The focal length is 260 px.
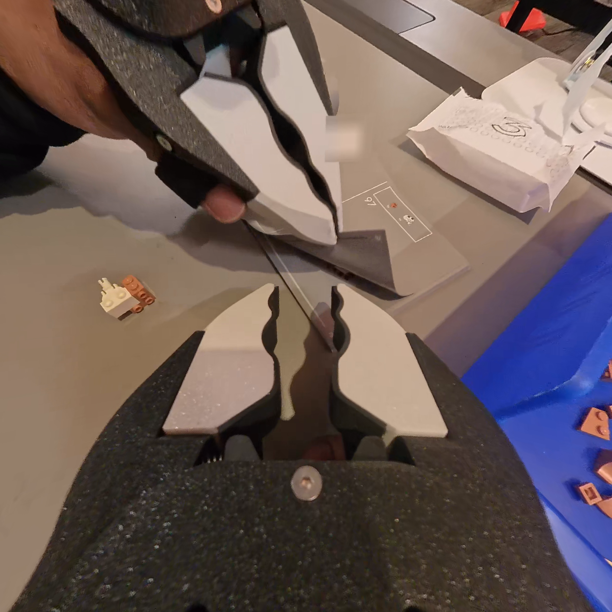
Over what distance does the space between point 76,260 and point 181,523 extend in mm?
205

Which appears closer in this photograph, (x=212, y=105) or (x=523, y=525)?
(x=523, y=525)

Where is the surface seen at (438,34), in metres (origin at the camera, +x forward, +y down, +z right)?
(0.336, -0.355, 0.173)

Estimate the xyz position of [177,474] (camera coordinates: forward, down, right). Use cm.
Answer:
(5.4, 3.5, -2.7)

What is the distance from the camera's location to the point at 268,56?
0.106 m

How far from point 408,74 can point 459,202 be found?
194 mm

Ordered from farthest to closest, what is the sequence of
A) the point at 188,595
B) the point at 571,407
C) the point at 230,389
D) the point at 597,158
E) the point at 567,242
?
the point at 597,158 → the point at 567,242 → the point at 571,407 → the point at 230,389 → the point at 188,595

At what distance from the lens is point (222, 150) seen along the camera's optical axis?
0.326 feet

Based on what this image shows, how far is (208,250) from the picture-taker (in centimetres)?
18.8

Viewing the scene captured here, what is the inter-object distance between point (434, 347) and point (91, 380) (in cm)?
20.9

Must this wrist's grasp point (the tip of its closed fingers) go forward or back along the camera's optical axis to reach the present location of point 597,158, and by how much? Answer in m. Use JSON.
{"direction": "forward", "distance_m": 0.103}

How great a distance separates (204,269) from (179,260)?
2.0 cm

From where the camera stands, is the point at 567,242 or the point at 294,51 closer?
the point at 294,51

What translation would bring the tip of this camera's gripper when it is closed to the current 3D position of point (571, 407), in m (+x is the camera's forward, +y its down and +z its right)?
(0.011, 0.071, 0.161)

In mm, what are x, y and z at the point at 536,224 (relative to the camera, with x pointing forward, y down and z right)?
(215, -68, 193)

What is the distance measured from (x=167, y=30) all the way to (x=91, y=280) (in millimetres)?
153

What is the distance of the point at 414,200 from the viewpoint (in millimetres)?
218

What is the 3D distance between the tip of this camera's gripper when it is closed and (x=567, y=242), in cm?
22.6

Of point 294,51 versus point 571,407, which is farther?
point 571,407

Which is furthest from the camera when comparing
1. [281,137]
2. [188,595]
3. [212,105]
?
[281,137]

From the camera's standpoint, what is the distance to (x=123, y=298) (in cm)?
15.3

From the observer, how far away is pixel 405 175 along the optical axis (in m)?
0.229

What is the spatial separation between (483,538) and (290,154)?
148 mm

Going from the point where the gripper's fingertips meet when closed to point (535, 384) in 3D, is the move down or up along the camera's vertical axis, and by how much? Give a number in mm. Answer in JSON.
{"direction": "down", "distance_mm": 32}

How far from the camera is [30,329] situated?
0.158m

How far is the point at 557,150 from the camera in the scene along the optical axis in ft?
0.704

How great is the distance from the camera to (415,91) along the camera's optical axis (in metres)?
0.282
